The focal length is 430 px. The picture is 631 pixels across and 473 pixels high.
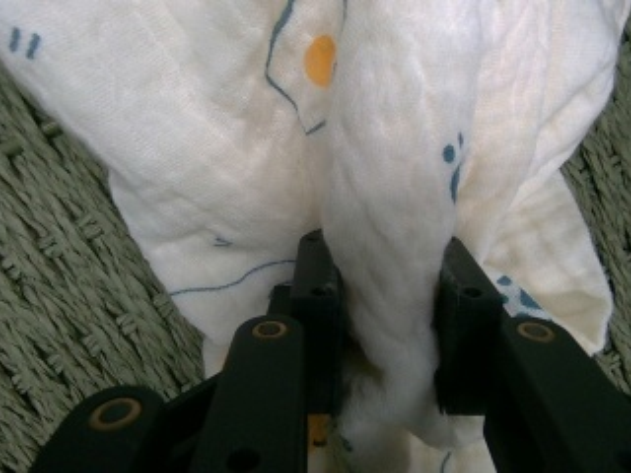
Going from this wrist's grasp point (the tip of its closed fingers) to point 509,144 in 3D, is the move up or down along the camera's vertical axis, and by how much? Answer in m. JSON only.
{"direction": "up", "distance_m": 0.027}

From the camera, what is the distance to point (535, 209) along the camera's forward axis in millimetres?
98

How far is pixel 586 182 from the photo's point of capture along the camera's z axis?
0.378 ft

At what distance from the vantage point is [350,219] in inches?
3.18

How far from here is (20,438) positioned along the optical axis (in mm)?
121

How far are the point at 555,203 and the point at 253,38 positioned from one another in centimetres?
7.6

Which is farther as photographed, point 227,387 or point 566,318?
point 566,318

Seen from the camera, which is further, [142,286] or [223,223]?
[142,286]

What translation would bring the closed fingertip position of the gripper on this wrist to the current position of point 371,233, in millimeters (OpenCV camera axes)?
(-5, -8, -33)

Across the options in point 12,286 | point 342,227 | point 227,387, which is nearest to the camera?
point 227,387

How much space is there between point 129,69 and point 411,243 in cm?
6.3

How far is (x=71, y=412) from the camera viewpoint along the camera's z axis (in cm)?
5.9

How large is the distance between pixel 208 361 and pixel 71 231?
0.157ft

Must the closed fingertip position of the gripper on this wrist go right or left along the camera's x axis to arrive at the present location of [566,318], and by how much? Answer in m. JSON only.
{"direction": "right", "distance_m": 0.046}

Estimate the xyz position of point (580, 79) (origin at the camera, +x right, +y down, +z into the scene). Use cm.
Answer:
(5.6, -3.3, 8.7)

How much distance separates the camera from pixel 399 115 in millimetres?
74

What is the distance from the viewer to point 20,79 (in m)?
0.09

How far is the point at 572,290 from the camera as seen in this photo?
3.96 inches

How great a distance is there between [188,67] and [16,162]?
5.6 cm

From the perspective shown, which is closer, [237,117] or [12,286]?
[237,117]

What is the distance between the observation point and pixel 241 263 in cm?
9.4

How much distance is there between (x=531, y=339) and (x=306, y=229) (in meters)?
0.05

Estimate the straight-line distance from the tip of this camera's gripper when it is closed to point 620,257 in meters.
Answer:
0.08

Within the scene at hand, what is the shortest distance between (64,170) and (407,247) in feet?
0.28

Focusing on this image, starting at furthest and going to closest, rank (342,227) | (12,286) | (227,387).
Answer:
(12,286)
(342,227)
(227,387)

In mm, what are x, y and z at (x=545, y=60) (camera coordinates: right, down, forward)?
(48, -37, 86)

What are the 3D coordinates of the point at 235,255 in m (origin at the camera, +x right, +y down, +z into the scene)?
(-0.017, 0.004, 0.094)
